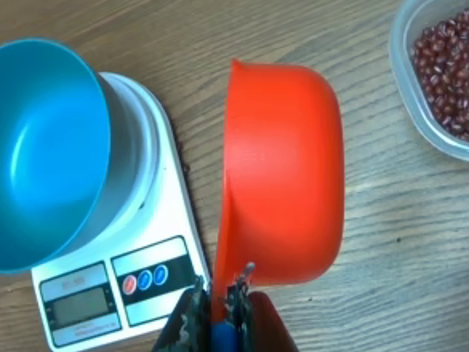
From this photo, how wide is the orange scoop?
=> 26 mm
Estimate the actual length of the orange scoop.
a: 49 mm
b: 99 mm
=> a
